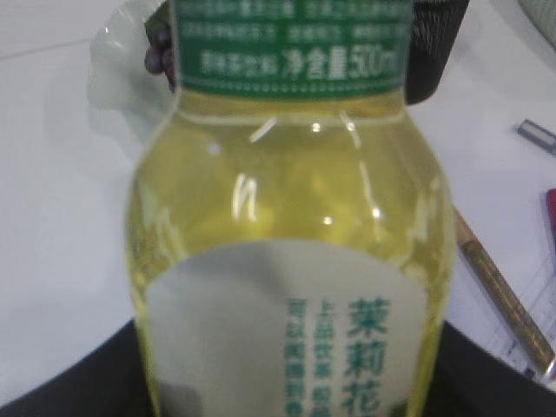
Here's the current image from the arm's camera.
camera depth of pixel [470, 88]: 40.8 cm
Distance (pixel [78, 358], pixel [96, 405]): 26.5 cm
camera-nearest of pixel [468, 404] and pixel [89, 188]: Pixel [468, 404]
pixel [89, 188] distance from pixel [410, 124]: 28.7 cm
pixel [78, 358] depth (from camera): 29.2 cm
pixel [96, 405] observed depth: 6.3 cm
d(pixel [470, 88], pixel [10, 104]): 44.1 cm
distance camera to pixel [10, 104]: 41.7 cm
